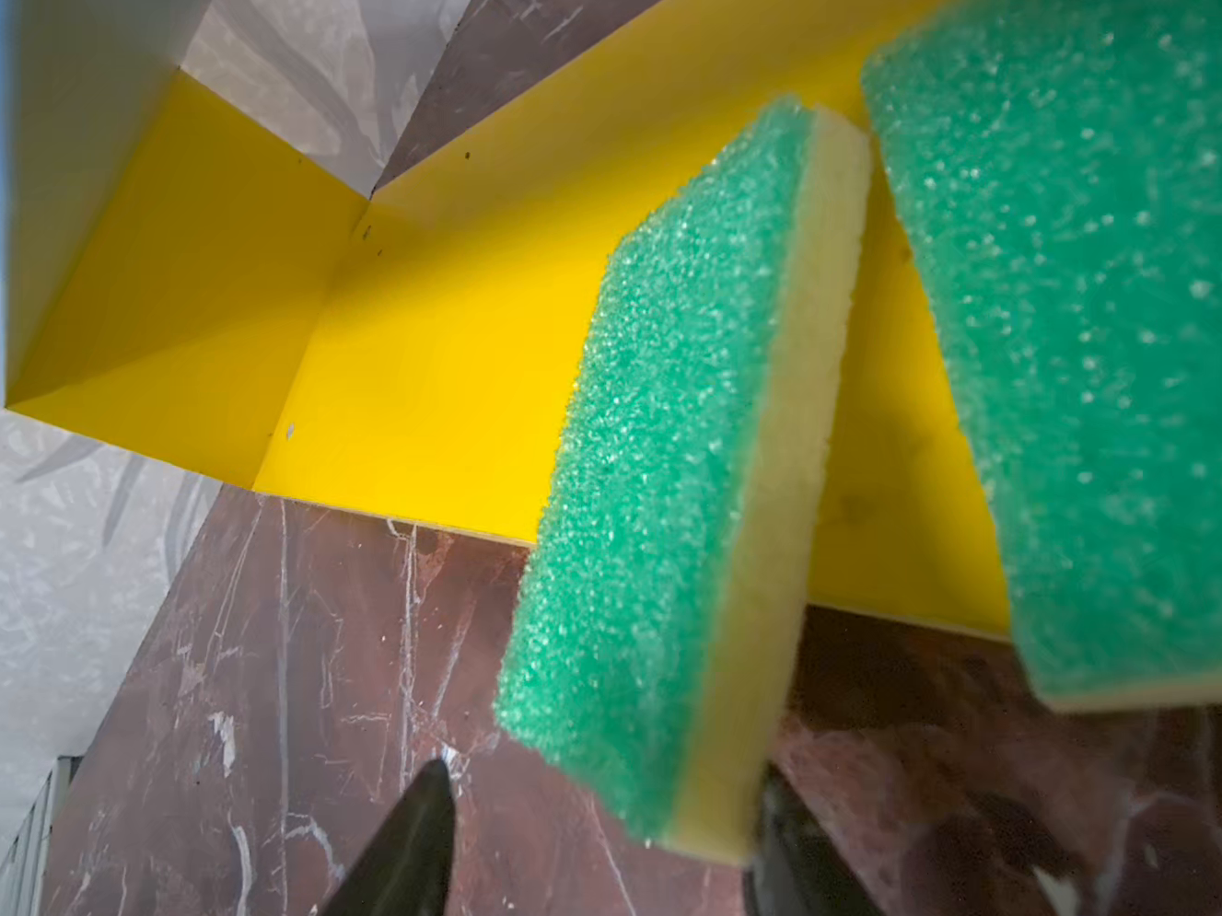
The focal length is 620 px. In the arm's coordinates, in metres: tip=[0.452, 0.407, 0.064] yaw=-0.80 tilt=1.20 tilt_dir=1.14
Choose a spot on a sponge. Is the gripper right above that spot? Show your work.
Sponge: pixel (664, 587)
Where the gripper would land: (751, 807)
Error right in the picture ≈ 0.017 m, ignoring height (the point only appears left of the landing spot because of the viewpoint)
Error up in the picture ≈ 0.026 m
Picture right, in the arm's axes = (cos(yaw), sin(yaw)) = (cos(-0.80), sin(-0.80)) = (0.697, -0.717)
Picture up, in the arm's axes = (-sin(yaw), cos(yaw)) = (0.717, 0.697)
Move = error right × picture right + error up × picture up = 0.017 × (0.697, -0.717) + 0.026 × (0.717, 0.697) = (0.030, 0.006) m
Goal = tip + move = (0.452, 0.407) + (0.030, 0.006) = (0.482, 0.413) m
Distance to move = √(0.030² + 0.006²) = 0.031 m
Lined up (within 0.02 m)? 0.031 ≥ 0.02, so no
